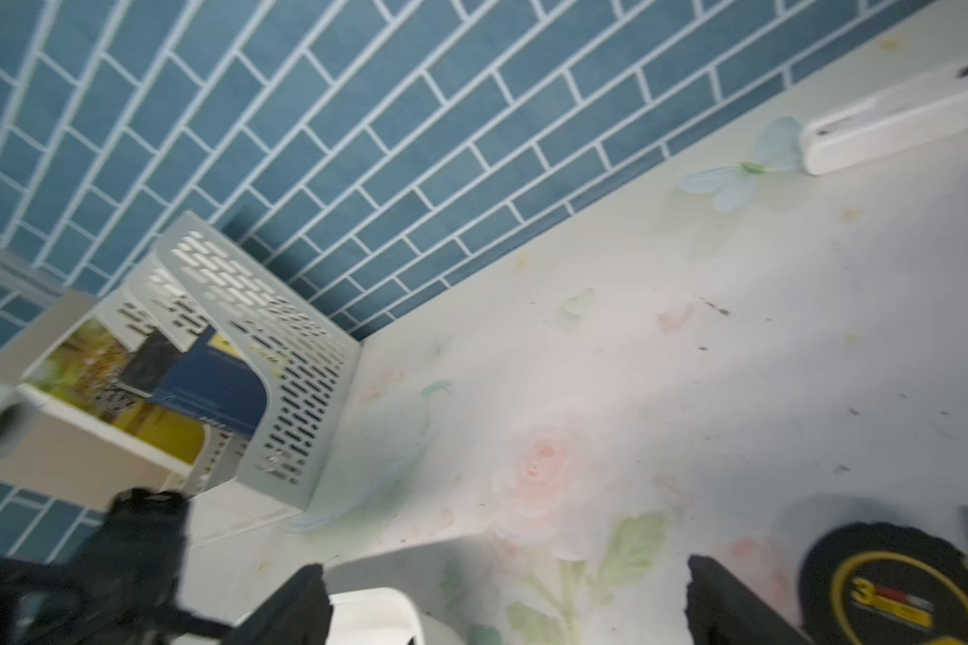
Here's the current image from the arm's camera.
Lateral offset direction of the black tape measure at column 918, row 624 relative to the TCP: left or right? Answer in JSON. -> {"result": "right"}
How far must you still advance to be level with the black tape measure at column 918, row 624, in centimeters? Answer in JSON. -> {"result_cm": 2.1}
